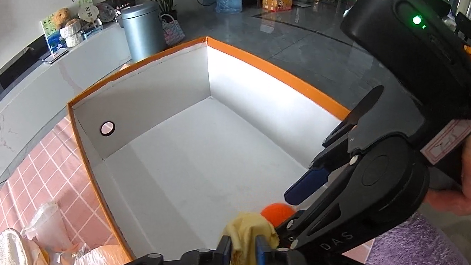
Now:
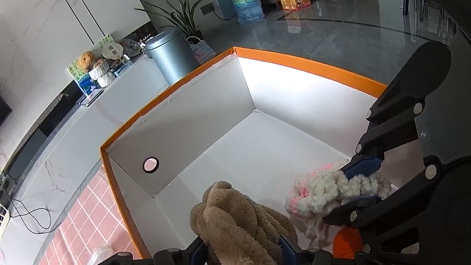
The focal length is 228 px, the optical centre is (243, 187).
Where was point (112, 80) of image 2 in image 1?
[79, 42]
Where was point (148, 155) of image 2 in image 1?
[107, 118]
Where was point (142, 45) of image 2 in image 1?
[118, 13]
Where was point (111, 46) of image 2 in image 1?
[88, 7]
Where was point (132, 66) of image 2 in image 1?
[102, 31]
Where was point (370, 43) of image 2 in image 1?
[336, 58]
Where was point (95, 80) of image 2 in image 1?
[64, 39]
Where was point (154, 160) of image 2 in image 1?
[111, 125]
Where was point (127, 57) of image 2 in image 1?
[100, 22]
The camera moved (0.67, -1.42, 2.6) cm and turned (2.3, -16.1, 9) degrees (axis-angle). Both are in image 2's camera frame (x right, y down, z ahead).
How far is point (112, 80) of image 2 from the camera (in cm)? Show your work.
In image 1: (79, 42)
Lens distortion: too large to triangulate
Depth by eye ≈ 115.1 cm
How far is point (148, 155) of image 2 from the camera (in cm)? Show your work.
In image 1: (107, 118)
Lens distortion: too large to triangulate
Depth by eye ≈ 25.4 cm
